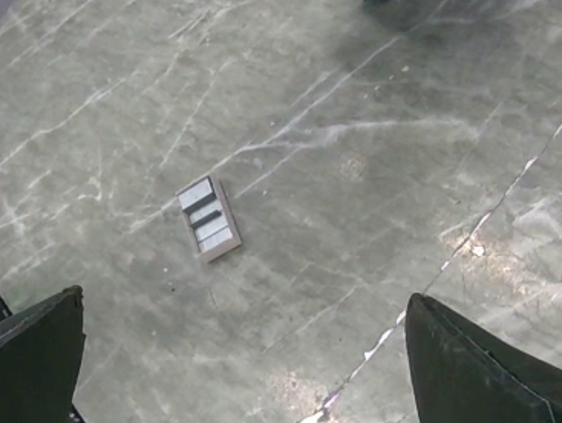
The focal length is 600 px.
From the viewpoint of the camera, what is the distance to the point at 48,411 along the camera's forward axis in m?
0.122

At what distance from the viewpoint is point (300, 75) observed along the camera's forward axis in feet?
1.390

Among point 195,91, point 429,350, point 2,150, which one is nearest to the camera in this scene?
point 429,350

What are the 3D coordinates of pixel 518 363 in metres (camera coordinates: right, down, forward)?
(0.039, 0.025, 0.098)

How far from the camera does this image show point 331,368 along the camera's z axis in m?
0.350

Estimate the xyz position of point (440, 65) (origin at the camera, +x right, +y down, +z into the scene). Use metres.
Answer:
(0.099, -0.091, 0.381)

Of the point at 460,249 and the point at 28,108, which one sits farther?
the point at 28,108

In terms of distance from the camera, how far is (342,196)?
0.381 meters

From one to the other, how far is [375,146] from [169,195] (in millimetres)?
156

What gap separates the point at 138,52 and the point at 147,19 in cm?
3.2

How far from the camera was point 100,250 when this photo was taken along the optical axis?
0.453 m

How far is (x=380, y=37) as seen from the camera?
40.6 centimetres

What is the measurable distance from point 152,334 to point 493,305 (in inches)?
8.77

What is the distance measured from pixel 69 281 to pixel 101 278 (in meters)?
0.032

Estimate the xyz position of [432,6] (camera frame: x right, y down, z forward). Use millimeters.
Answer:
(98, -132, 396)

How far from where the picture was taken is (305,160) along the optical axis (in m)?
0.401

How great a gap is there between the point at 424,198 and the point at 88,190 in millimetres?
267

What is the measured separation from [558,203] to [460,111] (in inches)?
3.14

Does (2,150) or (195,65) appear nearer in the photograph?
(195,65)

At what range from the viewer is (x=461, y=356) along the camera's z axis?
10.6 cm

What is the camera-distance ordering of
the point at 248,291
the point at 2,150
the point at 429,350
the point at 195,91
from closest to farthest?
1. the point at 429,350
2. the point at 248,291
3. the point at 195,91
4. the point at 2,150

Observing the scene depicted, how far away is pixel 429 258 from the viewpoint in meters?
0.346

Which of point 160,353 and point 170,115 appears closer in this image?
point 160,353
